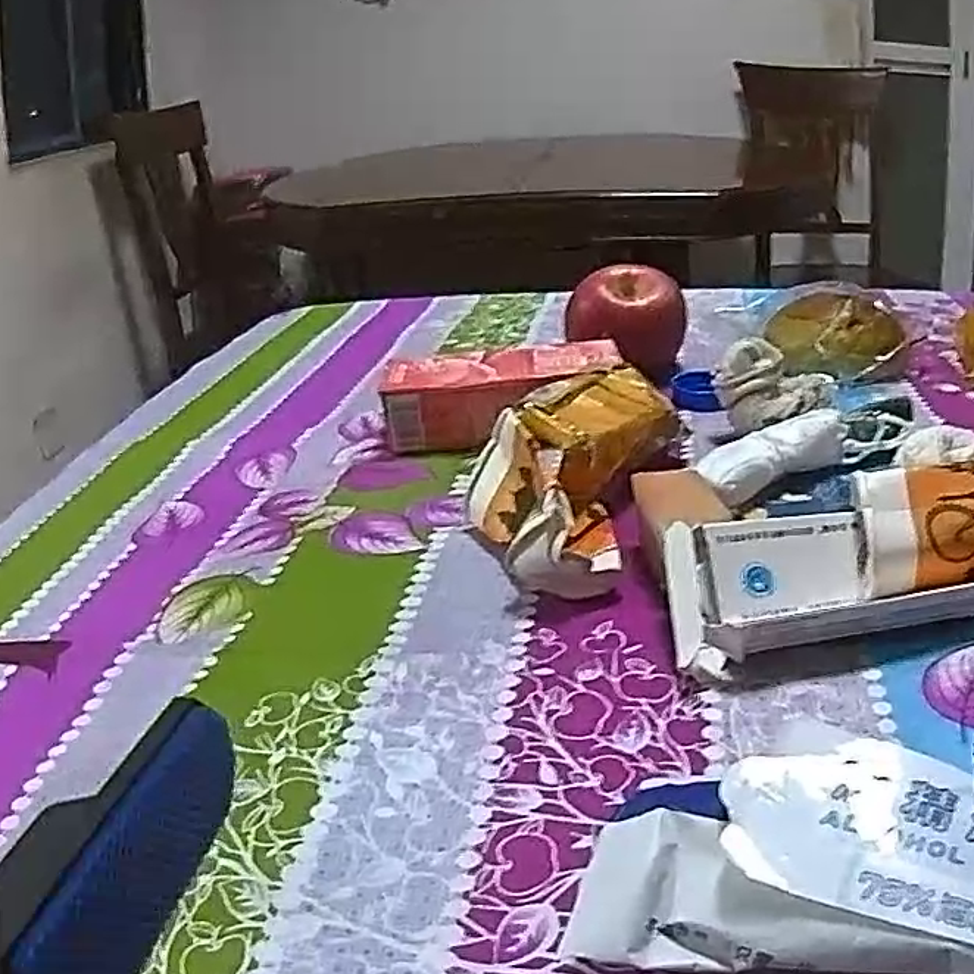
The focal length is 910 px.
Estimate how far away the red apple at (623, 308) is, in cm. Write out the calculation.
True size: about 7.2 cm
Opposite edges: (577, 288), (683, 336)
Apparent size = sqrt((683 - 577)^2 + (336 - 288)^2) = 116 px
Distance from the camera = focal length * true size / apparent size = 910 * 7.2 / 116 = 56.5 cm
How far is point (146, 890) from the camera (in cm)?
8.0
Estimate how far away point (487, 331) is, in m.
0.70
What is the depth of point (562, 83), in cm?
229.9
